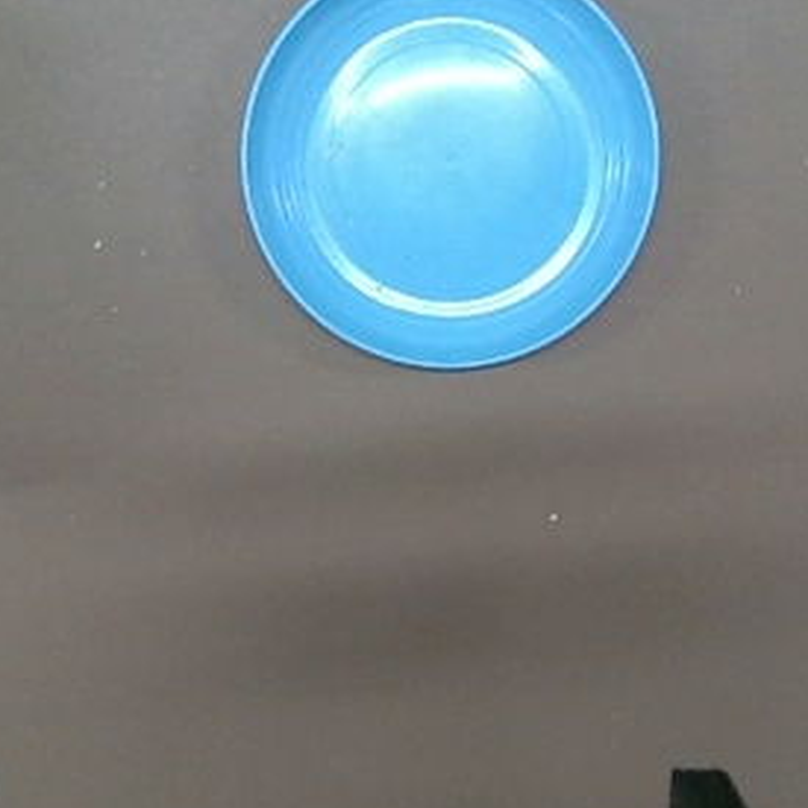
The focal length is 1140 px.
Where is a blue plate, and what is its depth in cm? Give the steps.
Location: (448, 127)
Opposite edges: (301, 304), (598, 7)
Size in the image = √((598 - 301)² + (304 - 7)²) = 420 px
True size ≈ 20.0 cm
Depth = focal length · true size / size in the image = 1140 · 20.0 / 420 = 54.3 cm
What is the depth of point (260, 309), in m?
0.579
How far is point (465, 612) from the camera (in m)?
0.603
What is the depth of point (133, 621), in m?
0.605
